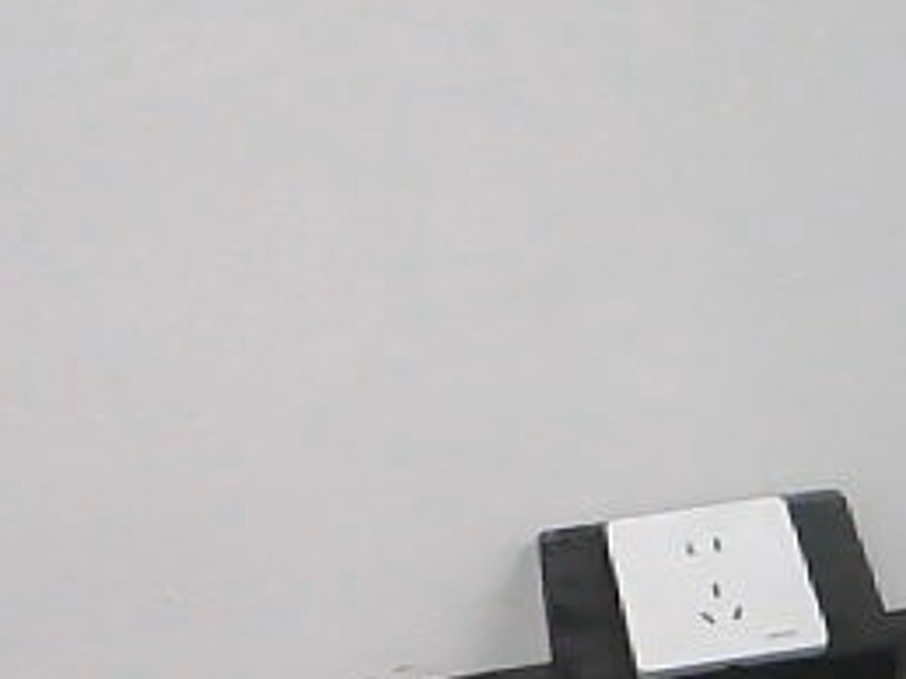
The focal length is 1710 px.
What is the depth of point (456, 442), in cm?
78.8
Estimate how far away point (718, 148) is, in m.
0.748
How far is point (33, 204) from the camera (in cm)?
72.8
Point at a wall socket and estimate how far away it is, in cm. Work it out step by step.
Pixel: (715, 582)
Edges: (619, 602), (809, 572)
Size in pixels = sqrt((809 - 619)**2 + (602 - 572)**2) = 192 px
True size ~ 8.7 cm
Depth = focal length * true size / size in pixels = 1710 * 8.7 / 192 = 77.5 cm
